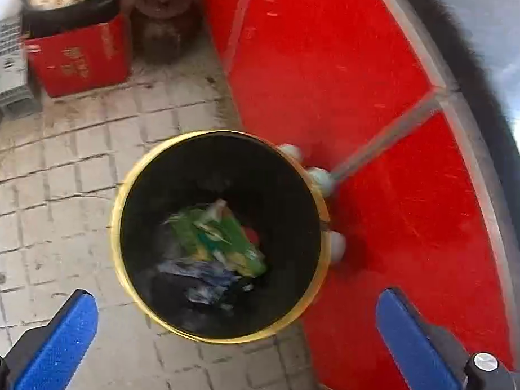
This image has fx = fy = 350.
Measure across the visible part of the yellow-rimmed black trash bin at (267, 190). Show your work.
Actual span ~ 23.8 cm
Edge pixels: (111, 236), (330, 236)
Apparent span = 330 - 111 = 219 px
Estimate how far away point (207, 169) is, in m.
0.465
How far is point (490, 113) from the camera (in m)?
0.154
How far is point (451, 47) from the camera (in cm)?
16.7
